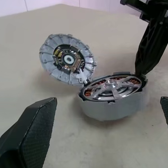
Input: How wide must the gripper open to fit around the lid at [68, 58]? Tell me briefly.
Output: roughly 8.0 centimetres
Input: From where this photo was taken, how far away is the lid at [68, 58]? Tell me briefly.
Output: I'd estimate 22.4 centimetres.
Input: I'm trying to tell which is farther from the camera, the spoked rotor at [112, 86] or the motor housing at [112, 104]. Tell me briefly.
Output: I'd go with the spoked rotor.
